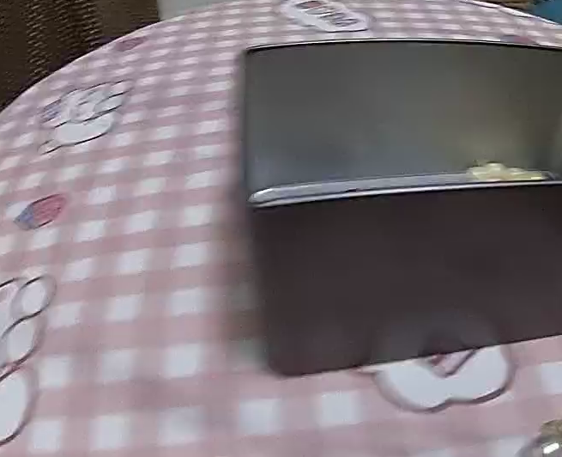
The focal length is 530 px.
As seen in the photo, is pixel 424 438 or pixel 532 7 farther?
pixel 532 7

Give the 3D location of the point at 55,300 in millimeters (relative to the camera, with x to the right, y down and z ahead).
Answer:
(-91, 24, 194)

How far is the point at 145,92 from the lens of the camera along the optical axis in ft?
1.045

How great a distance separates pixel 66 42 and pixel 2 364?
2.157 feet

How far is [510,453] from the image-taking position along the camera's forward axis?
13.1cm

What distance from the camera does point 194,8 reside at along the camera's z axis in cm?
143.7

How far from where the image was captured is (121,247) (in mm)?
212

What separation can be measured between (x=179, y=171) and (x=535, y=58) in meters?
0.164

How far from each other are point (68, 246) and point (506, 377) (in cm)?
18.2

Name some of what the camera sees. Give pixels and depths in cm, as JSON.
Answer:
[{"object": "gold fitting", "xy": [553, 443], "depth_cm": 13.1}, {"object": "open rectangular metal tin", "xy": [470, 257], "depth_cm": 13.1}]

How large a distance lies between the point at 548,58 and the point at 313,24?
230mm

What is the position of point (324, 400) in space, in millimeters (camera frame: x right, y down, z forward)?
(12, 51, 152)

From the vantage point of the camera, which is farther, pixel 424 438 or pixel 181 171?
pixel 181 171

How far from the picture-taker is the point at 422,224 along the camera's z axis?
0.122 metres

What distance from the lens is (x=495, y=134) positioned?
214mm

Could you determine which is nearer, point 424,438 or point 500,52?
point 424,438

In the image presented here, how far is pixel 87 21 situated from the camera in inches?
27.64

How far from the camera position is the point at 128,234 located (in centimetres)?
21.8
